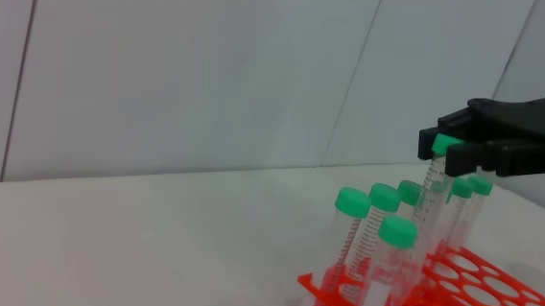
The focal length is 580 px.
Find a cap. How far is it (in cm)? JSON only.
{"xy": [396, 230], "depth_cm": 33.1}
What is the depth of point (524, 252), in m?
0.722
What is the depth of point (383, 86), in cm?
79.1
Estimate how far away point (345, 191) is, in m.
0.357
